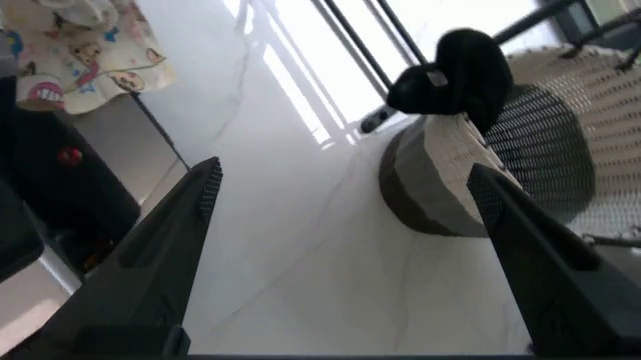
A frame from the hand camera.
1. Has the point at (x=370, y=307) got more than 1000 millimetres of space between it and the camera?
No.
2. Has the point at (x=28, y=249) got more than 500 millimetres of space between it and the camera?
No.
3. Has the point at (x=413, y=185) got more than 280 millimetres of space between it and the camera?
Yes.
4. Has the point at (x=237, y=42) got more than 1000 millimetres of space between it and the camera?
No.
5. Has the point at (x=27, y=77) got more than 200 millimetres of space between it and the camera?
Yes.
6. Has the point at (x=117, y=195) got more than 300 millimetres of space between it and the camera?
Yes.
